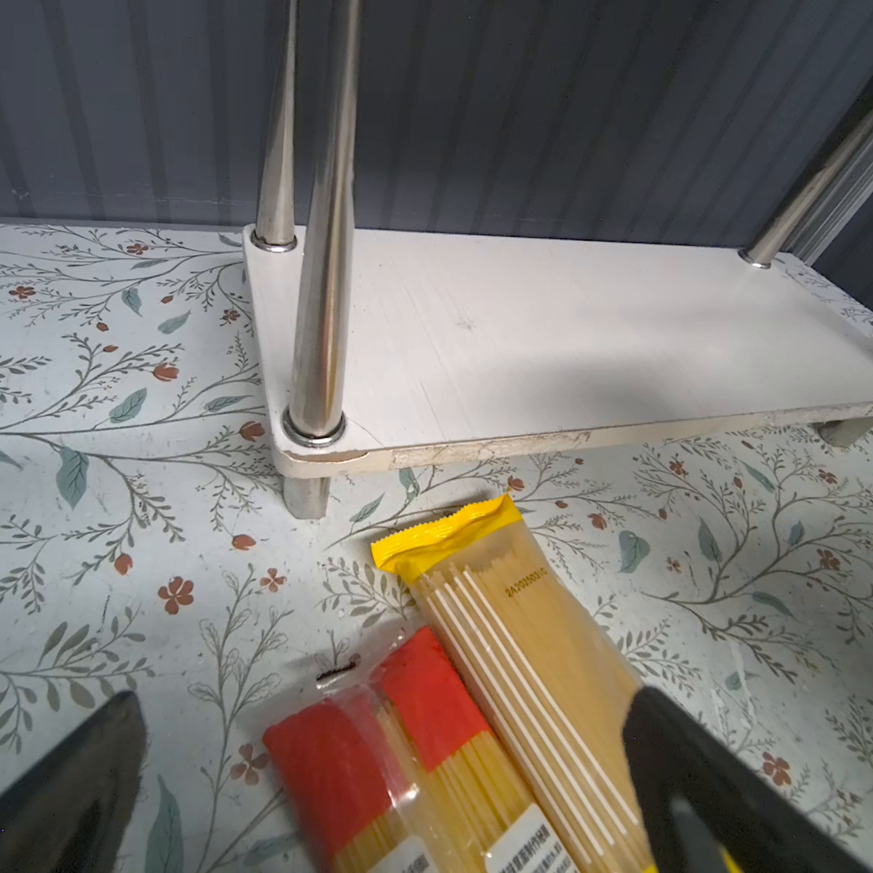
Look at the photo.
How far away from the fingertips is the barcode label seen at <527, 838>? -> 13.3 cm
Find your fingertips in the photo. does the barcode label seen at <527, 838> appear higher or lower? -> lower
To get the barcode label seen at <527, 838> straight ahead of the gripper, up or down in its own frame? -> down
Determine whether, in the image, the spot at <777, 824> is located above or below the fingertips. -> below
